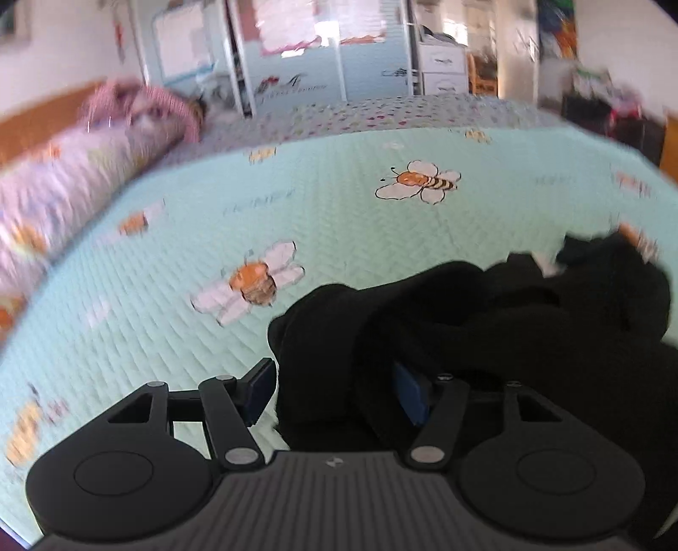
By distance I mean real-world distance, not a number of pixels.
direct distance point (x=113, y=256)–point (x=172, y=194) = 24.4 centimetres.
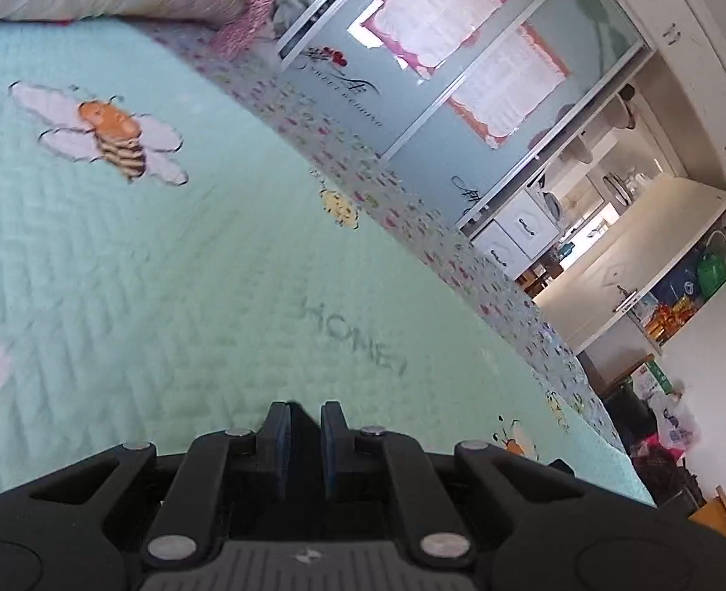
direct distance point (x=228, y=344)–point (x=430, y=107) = 215.2 centimetres.
